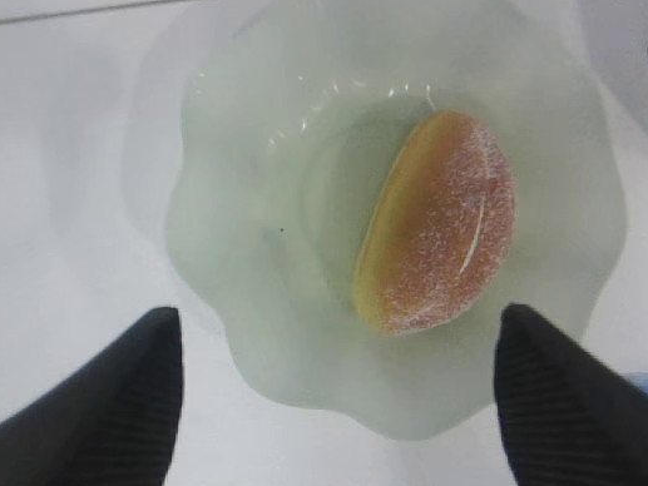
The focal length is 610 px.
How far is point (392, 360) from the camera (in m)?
0.331
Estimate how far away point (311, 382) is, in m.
0.325
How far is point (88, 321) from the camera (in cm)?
31.7
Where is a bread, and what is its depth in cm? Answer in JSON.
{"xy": [440, 222], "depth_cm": 27.2}
